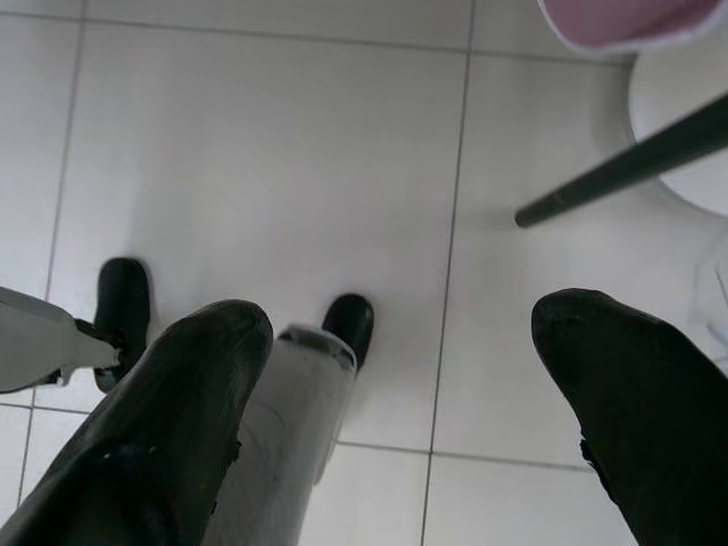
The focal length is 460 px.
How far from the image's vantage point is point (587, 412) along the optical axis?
0.083 metres

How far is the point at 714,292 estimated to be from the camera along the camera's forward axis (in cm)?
59.5

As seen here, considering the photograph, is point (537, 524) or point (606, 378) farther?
point (537, 524)

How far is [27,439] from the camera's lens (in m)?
0.624

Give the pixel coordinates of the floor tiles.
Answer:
(284, 149)

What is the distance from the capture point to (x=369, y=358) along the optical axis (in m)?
0.611

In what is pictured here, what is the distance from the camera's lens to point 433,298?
0.606 metres

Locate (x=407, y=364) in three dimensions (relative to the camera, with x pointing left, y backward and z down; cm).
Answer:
(-5.8, -60.7, 12.9)

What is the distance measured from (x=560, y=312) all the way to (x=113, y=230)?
65.8 cm

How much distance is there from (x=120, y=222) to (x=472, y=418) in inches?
21.40

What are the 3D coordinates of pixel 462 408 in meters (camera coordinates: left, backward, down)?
(-0.130, -0.608, 0.188)

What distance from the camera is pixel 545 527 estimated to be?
1.977 feet

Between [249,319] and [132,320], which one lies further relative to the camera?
[132,320]

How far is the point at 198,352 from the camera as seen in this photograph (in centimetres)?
7.3

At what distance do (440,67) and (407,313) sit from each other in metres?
0.331

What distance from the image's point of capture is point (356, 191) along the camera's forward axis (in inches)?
24.26

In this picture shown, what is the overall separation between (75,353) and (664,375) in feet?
1.786
